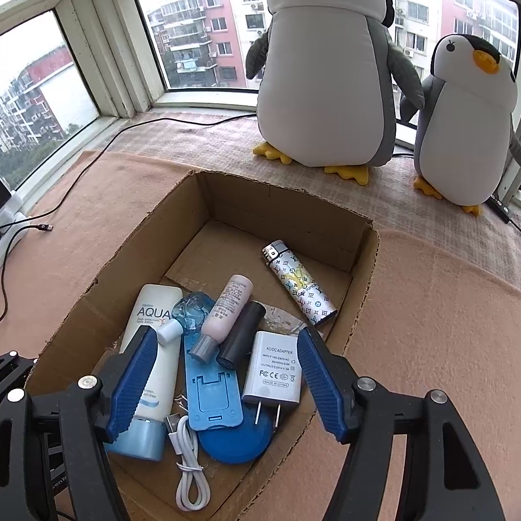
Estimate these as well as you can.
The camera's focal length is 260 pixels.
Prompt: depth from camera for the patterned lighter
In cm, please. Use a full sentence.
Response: The patterned lighter lies at roughly 18.8 cm from the camera.

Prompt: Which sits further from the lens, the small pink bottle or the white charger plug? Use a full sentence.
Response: Of the white charger plug and the small pink bottle, the one farther from the camera is the small pink bottle.

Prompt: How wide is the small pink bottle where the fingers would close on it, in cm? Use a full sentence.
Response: The span of the small pink bottle from edge to edge is 1.9 cm.

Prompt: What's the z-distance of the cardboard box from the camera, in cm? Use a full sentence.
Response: Seen from the camera, the cardboard box lies at a depth of 26.1 cm.

